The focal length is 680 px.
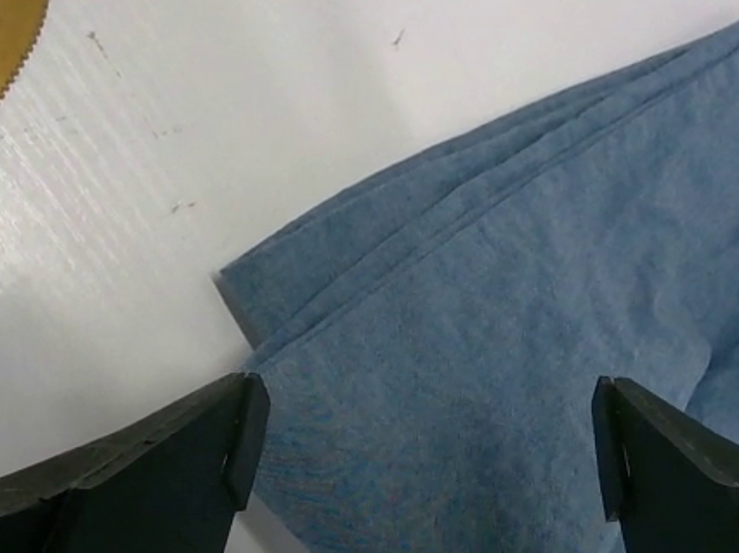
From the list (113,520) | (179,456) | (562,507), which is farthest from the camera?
(562,507)

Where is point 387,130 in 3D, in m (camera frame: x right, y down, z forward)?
(0.007, -0.049, 0.231)

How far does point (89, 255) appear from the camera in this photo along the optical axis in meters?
0.182

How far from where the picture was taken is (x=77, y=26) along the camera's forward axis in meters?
0.185

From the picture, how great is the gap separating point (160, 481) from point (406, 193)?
13.1 centimetres

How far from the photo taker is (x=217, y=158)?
0.201m

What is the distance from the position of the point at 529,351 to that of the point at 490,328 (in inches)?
0.55

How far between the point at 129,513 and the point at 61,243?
0.327 feet

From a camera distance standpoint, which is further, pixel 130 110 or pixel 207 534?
pixel 130 110

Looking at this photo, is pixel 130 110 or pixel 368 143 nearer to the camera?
pixel 130 110

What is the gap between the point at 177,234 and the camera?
0.194 m

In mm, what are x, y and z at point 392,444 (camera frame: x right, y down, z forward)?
(6, 43, 172)

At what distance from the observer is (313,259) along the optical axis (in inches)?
7.84

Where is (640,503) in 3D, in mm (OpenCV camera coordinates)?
(48, 41, 115)

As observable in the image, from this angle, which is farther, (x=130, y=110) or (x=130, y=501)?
(x=130, y=110)

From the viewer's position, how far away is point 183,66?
19.8cm

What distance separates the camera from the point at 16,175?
0.175 meters

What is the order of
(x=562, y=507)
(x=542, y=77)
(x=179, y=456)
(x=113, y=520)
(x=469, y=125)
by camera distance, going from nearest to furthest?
(x=113, y=520) < (x=179, y=456) < (x=562, y=507) < (x=469, y=125) < (x=542, y=77)

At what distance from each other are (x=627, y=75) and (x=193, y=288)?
21.0 centimetres

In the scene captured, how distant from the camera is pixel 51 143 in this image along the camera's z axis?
18.0 cm

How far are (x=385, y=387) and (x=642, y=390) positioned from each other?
7.1 cm

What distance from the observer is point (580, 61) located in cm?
28.3

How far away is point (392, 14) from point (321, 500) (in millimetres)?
161
